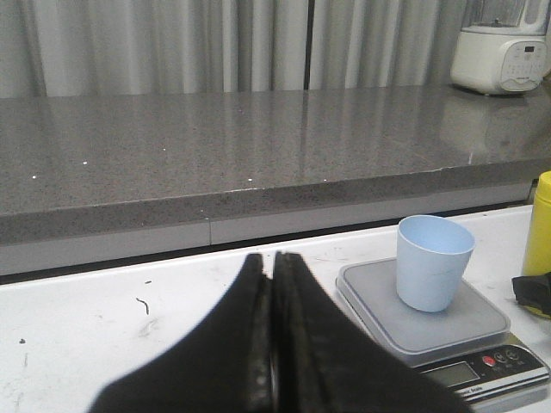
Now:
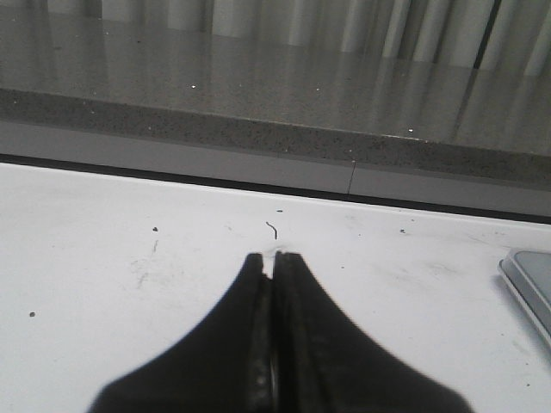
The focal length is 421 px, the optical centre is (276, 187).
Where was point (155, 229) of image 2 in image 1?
[22, 341]
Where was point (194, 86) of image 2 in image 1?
[34, 176]
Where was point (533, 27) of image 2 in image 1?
[343, 47]
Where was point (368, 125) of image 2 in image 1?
[212, 183]
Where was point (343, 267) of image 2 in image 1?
hidden
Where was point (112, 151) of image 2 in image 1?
out of view
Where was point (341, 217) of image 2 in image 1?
[206, 271]
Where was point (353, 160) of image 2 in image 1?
[206, 217]
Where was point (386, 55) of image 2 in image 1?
[227, 90]
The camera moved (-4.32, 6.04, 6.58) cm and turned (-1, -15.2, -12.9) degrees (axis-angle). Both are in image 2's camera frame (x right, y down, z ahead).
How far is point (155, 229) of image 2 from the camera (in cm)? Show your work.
In image 1: (22, 341)
Lens distortion: small
Corrected for the turn = (22, 341) rotated by (1, 15.2, 12.9) degrees = (133, 274)
Parallax in y = 274 - 229 = 45 px
Pixels from centre = 274 - 187 = 87 px
Depth = (focal length * move down - pixels from centre * move ahead) / parallax = (421 * 6.04 - 87 * 6.58) / 45 = (2542.84 - 572.46) / 45 = 1970.38 / 45 = 43.8 cm
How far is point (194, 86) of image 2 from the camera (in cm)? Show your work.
In image 1: (34, 176)
Lens distortion: small
Corrected for the turn = (34, 176) rotated by (1, 15.2, 12.9) degrees = (173, 134)
Parallax in y = 134 - 86 = 48 px
Pixels from centre = 134 - 187 = -53 px
Depth = (focal length * move down - pixels from centre * move ahead) / parallax = (421 * 6.04 - (-53) * 6.58) / 48 = (2542.84 - (-348.74)) / 48 = 2891.58 / 48 = 60.2 cm
